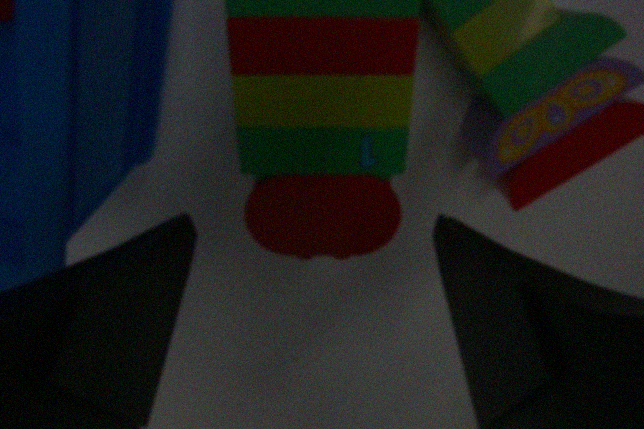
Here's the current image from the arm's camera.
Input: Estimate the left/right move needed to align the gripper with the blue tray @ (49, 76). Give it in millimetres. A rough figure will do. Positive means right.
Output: -56
